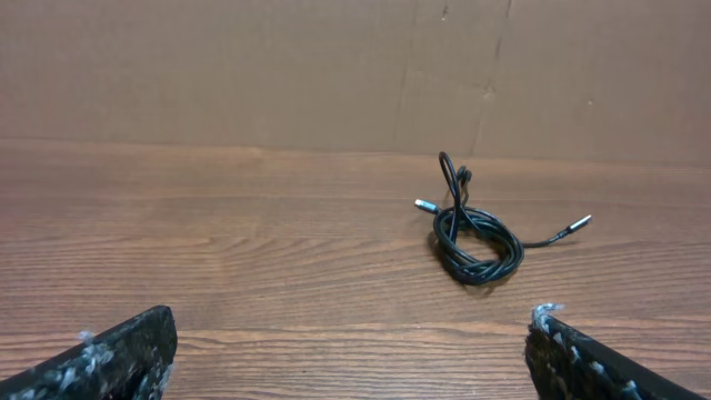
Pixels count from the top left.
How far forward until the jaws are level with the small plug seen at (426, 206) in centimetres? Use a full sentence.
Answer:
Along the tool axis, the small plug seen at (426, 206) sits beyond the tool tip by 35.4 cm.
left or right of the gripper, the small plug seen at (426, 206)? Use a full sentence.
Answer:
In the photo, the small plug seen at (426, 206) is found to the right of the gripper.
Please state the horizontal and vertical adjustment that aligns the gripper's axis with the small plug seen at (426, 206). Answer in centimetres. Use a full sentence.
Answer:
In the end effector's frame, pointing the fingers straight at the small plug seen at (426, 206) calls for a shift of 9.1 cm right and 14.4 cm down.
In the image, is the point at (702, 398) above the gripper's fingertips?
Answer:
No.
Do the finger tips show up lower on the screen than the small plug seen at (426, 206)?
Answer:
Yes.
